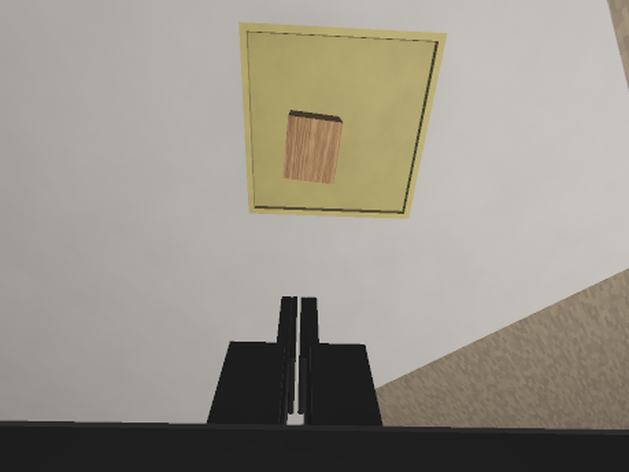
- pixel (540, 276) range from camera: 40 cm
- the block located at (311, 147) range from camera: 28 cm
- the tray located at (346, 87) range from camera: 30 cm
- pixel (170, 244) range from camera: 37 cm
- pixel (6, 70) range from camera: 29 cm
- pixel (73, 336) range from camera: 43 cm
